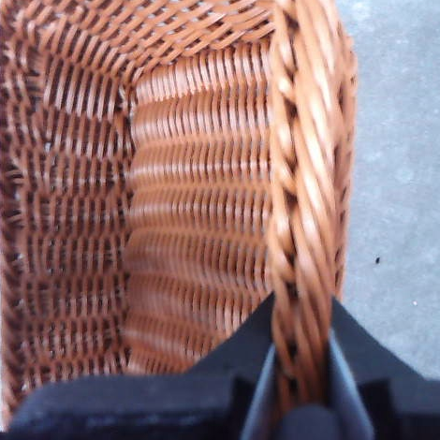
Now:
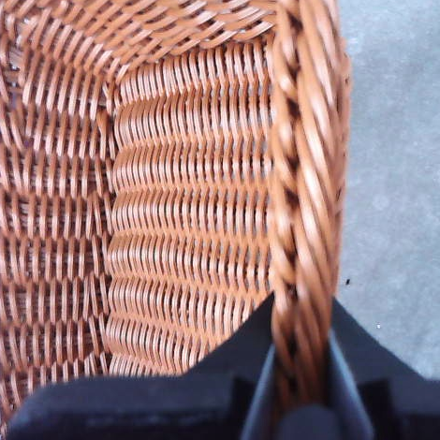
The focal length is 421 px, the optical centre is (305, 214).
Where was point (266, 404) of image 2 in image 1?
on the gripper
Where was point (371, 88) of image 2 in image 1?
[383, 55]
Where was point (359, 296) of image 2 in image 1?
[390, 274]
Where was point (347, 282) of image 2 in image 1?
[377, 260]
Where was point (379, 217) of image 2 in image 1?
[405, 191]
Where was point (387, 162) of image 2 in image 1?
[407, 133]
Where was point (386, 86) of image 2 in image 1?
[399, 52]
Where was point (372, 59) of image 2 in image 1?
[381, 24]
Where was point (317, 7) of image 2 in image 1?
moved
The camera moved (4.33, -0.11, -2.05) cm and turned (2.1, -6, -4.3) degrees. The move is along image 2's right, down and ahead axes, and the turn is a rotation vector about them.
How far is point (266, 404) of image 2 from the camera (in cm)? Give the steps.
Same point in image 1: it moves with the camera, so can't triangulate
Depth by eye: about 8.6 cm
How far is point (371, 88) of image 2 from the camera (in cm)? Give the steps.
Same point in image 1: (383, 55)
Lens distortion: small
Without the rotation = (383, 55) rotated by (-2.1, 6, 4.3) degrees = (440, 76)
Shift in x = 440 - 371 = 69 px
Pixels from centre = 440 - 305 = 135 px
Depth = (focal length * move right - pixels from centre * move ahead) / shift = (421 * 4.33 - 135 * (-2.05)) / 69 = (1822.93 - (-276.75)) / 69 = 2099.68 / 69 = 30.4 cm
